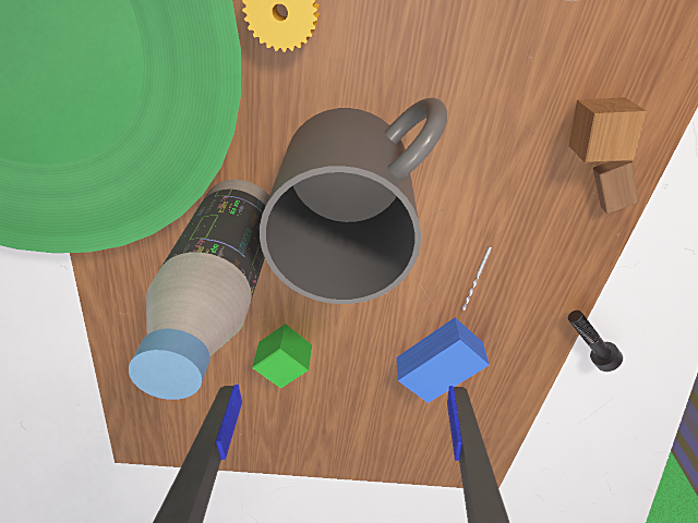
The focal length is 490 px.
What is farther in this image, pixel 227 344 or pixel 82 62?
pixel 227 344

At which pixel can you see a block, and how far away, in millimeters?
(606, 130), 266 millimeters

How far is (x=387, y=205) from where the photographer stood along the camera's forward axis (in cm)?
32.5

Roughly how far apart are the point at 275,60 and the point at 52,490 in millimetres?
500

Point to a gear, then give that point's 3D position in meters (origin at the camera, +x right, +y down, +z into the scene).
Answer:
(279,25), at (-0.035, -0.122, 0.256)

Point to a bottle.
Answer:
[201,291]

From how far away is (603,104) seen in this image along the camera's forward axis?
0.275 m

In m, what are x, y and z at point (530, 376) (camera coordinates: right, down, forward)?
(0.159, 0.101, 0.417)

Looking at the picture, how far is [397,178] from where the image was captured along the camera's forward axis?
9.28 inches

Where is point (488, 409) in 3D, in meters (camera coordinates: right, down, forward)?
(0.129, 0.136, 0.442)

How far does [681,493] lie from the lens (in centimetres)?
160.2

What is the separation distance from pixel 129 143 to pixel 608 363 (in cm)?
37.8

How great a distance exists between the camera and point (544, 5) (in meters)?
0.259

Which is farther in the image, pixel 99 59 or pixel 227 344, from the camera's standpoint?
pixel 227 344

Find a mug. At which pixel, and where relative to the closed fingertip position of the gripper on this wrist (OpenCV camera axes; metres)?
[348, 214], offset (0.001, -0.072, 0.183)

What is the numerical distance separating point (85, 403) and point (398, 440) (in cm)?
28.4

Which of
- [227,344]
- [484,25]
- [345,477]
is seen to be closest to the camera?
[484,25]

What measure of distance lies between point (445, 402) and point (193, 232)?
0.919 feet

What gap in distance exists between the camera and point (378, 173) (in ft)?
0.735

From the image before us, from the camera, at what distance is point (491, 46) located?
0.272m

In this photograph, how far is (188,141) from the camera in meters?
0.296
